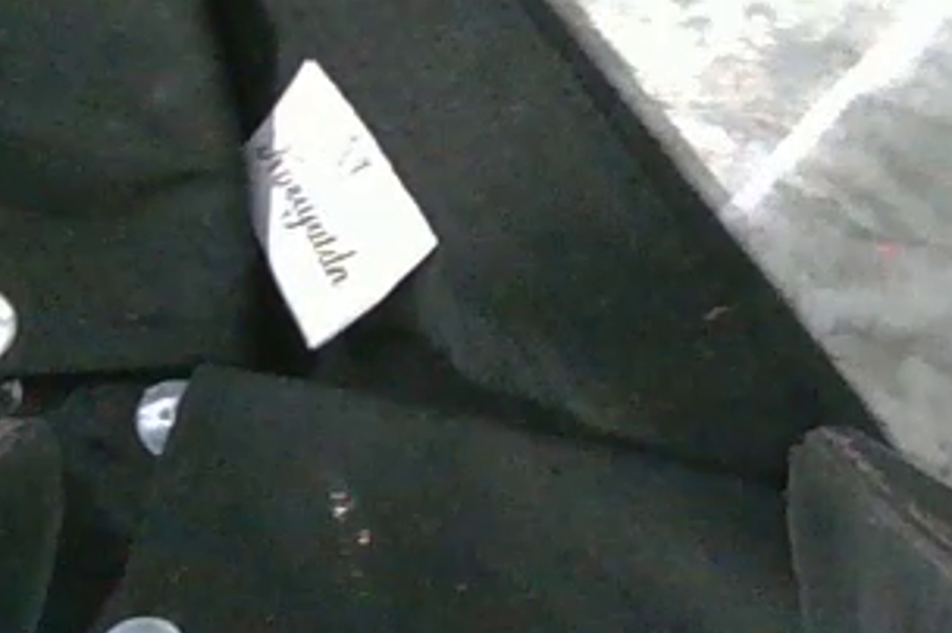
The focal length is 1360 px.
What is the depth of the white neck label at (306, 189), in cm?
19.2
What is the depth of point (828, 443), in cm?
13.4
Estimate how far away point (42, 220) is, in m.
0.21
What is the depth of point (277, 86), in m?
0.19
